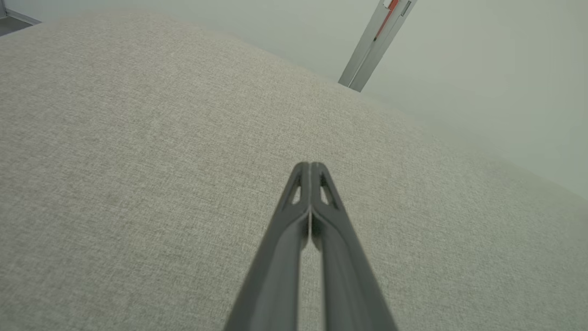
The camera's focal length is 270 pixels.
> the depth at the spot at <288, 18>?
0.649 m
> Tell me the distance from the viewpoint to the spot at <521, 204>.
0.348 m
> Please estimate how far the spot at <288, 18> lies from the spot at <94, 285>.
0.678 m
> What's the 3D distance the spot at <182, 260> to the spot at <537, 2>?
0.841 m
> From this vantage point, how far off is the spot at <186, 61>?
0.298 m
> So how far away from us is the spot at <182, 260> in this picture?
0.158 m
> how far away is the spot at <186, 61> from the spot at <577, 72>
0.922 m
